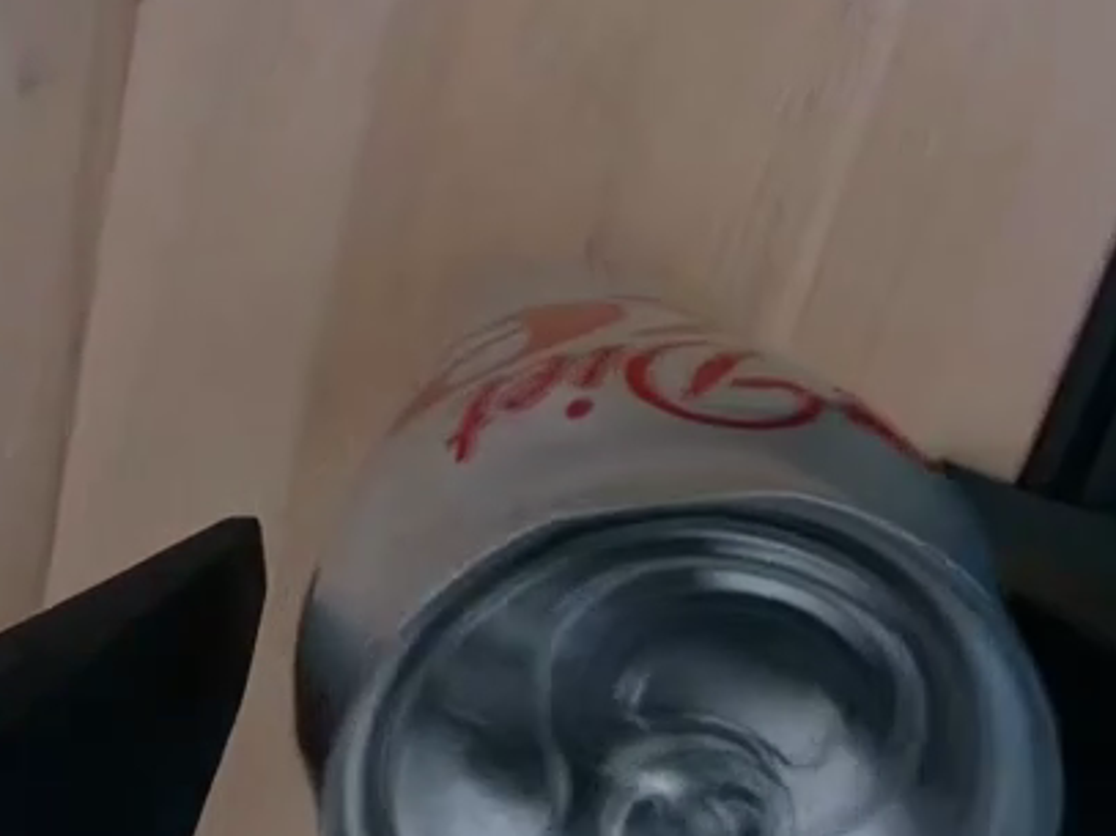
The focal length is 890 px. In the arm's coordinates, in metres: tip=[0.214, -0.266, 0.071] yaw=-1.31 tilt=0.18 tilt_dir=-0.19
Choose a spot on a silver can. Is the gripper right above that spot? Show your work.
Silver can: at (667, 681)
Going straight down, the gripper lands at: (595, 566)
Offset right in the image ~ 0.001 m
Offset up in the image ~ 0.003 m
Image right, in the arm's axes = (cos(yaw), sin(yaw)) = (cos(-1.31), sin(-1.31)) = (0.258, -0.966)
Image up, in the arm's axes = (-sin(yaw), cos(yaw)) = (0.966, 0.258)
Move = offset right * image right + offset up * image up = 0.001 * (0.258, -0.966) + 0.003 * (0.966, 0.258) = (0.003, 0.000) m
New position = tip + move = (0.214, -0.266) + (0.003, 0.000) = (0.217, -0.266) m
Distance to move = sqrt(0.003**2 + 0.000**2) = 0.003 m
Lined up (within 0.02 m)? 0.003 < 0.02, so yes
